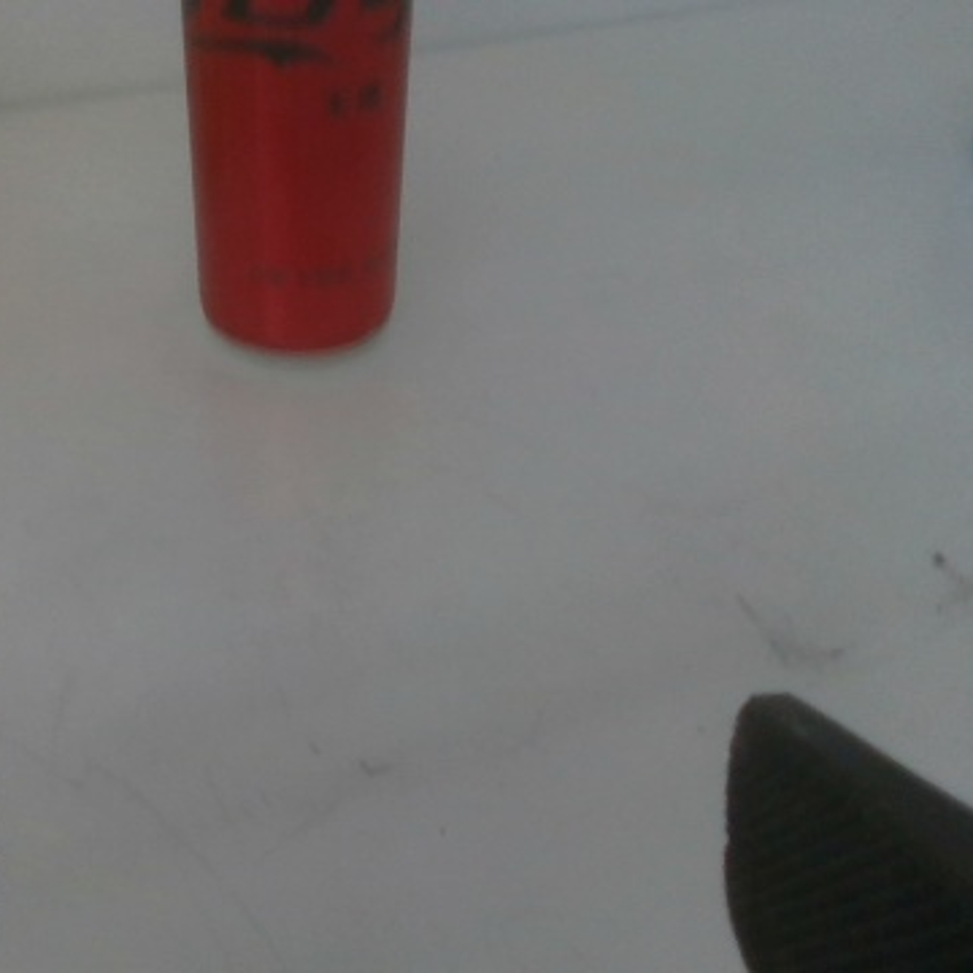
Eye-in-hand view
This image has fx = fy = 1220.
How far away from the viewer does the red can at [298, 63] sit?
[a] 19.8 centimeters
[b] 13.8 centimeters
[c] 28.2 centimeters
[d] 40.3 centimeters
[c]

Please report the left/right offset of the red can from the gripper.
0.6 centimeters to the left

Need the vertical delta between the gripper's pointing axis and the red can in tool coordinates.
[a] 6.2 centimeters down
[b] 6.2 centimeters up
[b]

